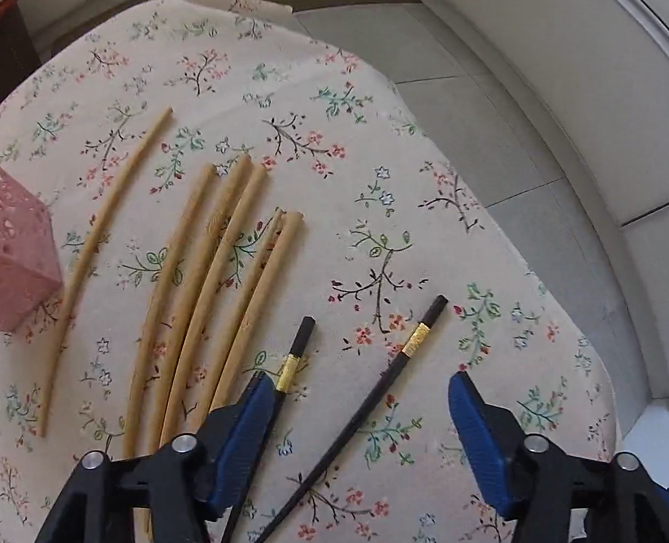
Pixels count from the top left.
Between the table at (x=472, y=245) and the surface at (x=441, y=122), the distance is 18.0 inches.
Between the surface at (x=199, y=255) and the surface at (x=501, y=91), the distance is 29.5 inches.
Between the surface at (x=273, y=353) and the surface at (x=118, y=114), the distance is 8.5 inches.
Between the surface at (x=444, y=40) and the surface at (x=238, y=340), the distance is 32.5 inches.
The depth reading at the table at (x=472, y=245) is 8.0 inches.
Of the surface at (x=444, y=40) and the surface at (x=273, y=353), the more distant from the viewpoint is the surface at (x=444, y=40).
